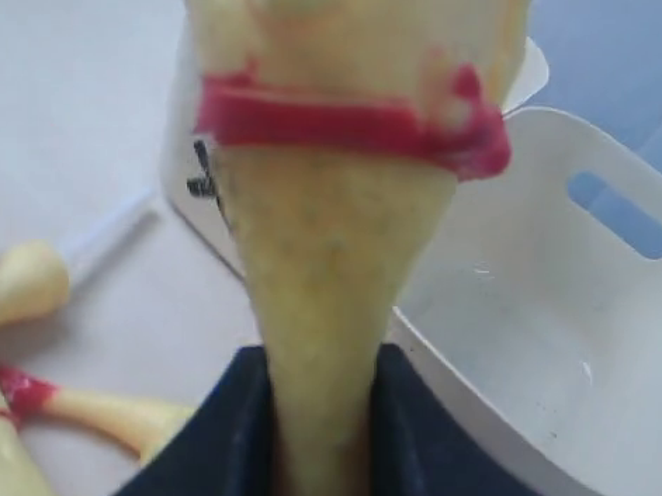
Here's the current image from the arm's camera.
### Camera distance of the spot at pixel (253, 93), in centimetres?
8.7

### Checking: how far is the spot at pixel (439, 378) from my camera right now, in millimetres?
289

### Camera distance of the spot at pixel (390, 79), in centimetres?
8.7

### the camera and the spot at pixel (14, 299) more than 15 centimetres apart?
Yes.

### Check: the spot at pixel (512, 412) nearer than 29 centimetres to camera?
No.

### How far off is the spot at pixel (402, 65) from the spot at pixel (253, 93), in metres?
0.019

